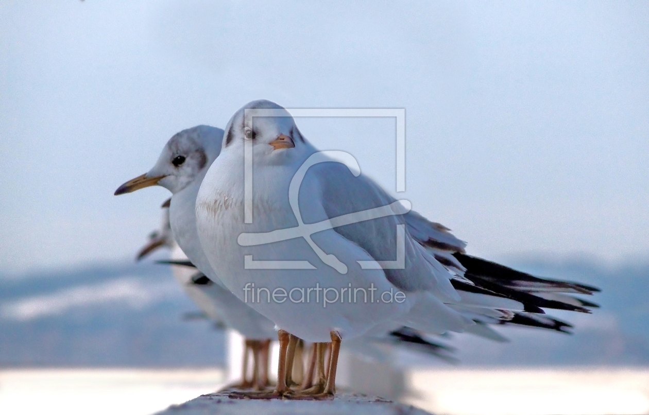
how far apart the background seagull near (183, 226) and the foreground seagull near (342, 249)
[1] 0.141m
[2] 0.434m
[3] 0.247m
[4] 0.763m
1
